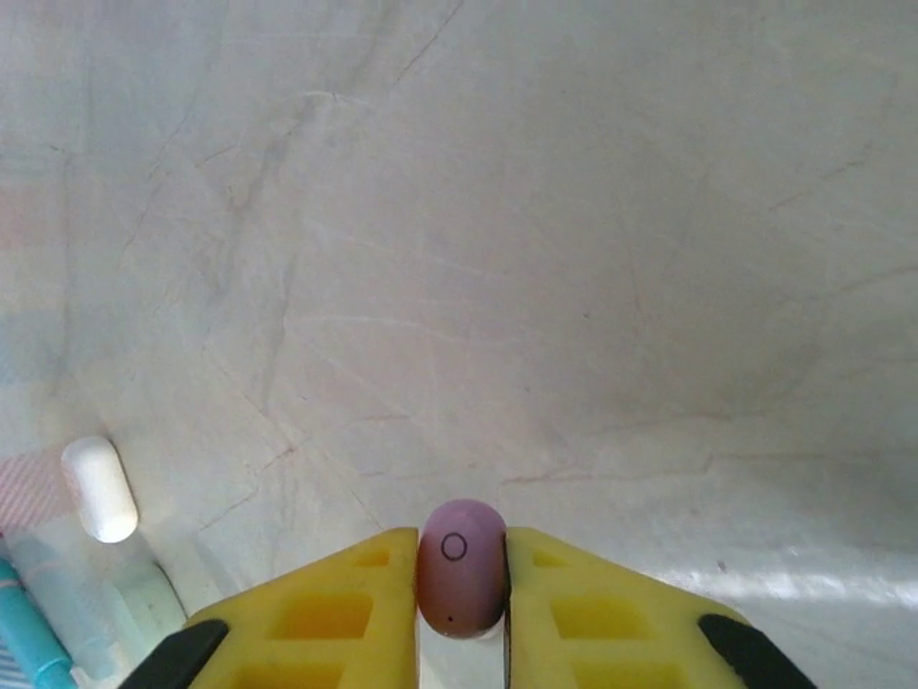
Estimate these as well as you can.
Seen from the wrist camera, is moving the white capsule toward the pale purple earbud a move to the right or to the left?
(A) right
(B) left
(A)
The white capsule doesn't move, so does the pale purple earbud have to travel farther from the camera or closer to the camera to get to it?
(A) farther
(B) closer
(A)
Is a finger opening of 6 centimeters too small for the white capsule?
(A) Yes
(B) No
(B)
